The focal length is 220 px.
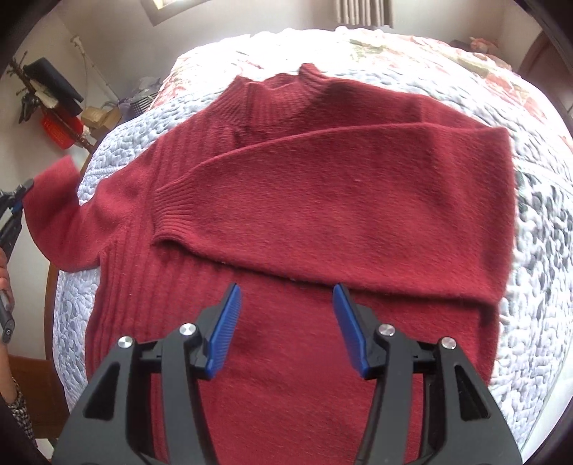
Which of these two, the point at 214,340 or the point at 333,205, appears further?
the point at 333,205

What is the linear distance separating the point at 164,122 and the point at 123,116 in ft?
7.531

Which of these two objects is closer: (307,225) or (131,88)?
(307,225)

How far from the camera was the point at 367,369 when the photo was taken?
6.4 centimetres

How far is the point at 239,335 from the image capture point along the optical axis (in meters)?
0.189

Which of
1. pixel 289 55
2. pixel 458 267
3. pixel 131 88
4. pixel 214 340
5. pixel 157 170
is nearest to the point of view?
pixel 214 340

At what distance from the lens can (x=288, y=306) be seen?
0.612 ft

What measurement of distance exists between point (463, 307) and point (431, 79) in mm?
256

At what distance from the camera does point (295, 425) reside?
0.152m

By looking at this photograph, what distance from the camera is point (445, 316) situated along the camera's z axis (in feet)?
0.441

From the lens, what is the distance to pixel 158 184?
260 mm

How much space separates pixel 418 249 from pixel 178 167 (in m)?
0.279

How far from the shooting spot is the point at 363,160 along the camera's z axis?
0.172 meters

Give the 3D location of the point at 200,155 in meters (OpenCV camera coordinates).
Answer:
(-0.104, -0.097, 0.238)

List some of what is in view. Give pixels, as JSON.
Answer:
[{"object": "grey quilt", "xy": [537, 222]}]

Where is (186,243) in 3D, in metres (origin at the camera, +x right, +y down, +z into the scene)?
(-0.106, 0.007, 0.215)

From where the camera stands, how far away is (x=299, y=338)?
0.592 ft

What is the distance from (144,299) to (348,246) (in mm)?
241
